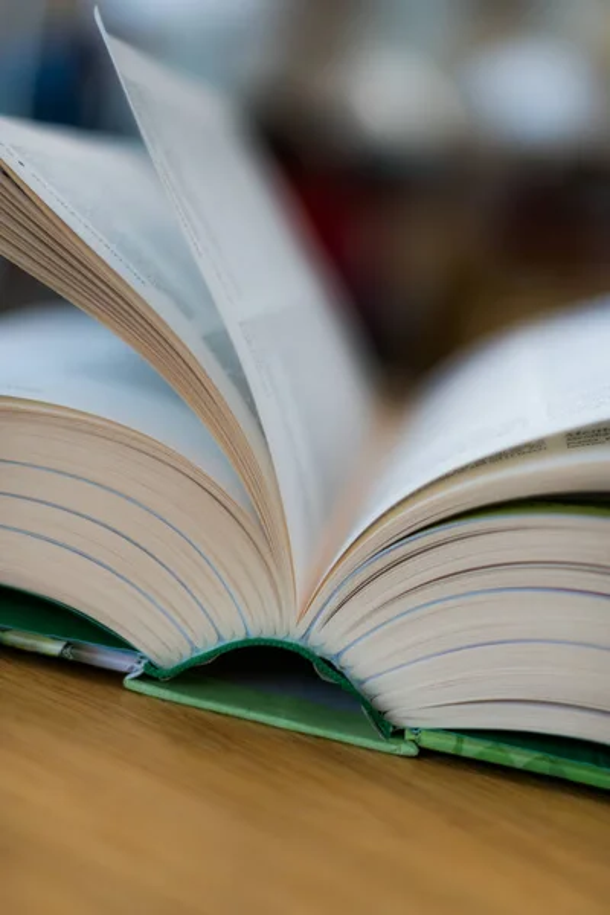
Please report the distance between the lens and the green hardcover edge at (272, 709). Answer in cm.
30.1 centimetres.
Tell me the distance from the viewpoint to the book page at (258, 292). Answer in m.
0.342 metres.
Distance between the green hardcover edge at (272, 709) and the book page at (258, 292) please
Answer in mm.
100 millimetres.
